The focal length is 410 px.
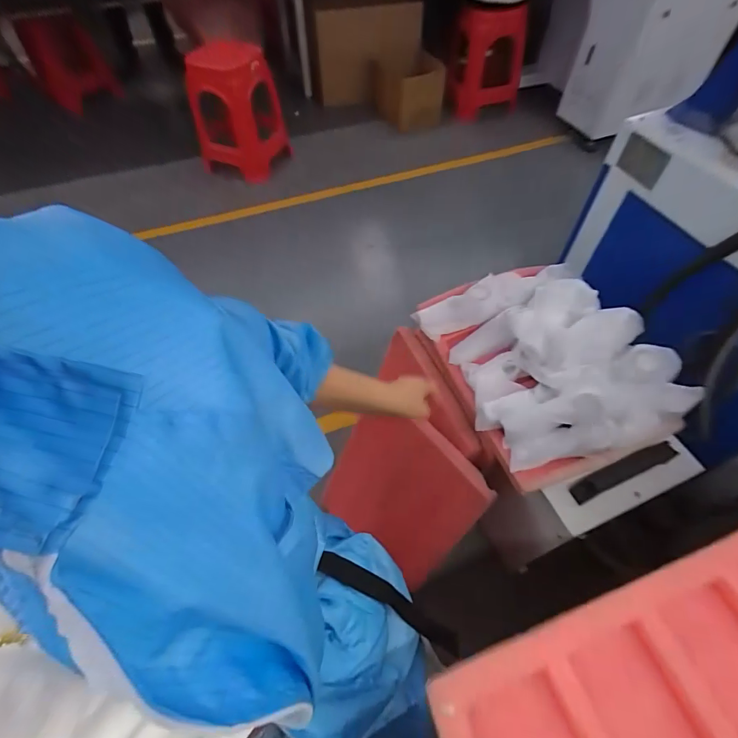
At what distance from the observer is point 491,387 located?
77.2cm

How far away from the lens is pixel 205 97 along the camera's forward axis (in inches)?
72.82

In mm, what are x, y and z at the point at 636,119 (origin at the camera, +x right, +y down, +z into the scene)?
(529, -493, 803)

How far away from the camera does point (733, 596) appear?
31.4 centimetres

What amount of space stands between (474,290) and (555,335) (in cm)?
19.5

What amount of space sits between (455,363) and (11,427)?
2.473ft

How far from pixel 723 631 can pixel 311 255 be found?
2093mm

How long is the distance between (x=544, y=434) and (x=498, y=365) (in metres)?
0.15

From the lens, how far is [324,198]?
2024 mm

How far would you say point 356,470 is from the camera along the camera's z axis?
1133 millimetres

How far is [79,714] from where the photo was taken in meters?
0.18

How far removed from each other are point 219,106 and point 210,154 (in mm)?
212

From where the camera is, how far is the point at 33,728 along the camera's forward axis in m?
0.17

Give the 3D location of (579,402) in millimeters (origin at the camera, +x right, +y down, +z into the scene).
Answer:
(346, 56, 669)

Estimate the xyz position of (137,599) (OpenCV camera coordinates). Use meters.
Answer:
(-0.091, 0.090, 0.160)

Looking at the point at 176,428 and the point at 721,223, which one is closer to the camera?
the point at 176,428

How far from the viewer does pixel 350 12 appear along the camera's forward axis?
6.438ft

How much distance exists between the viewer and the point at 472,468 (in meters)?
0.79

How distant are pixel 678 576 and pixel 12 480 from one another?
0.42 metres

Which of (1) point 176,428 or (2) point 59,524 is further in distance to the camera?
(1) point 176,428

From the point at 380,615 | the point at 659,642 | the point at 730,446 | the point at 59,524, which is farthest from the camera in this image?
the point at 730,446

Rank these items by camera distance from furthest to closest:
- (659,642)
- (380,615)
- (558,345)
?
(558,345) → (380,615) → (659,642)

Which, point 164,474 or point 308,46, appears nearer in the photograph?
point 164,474
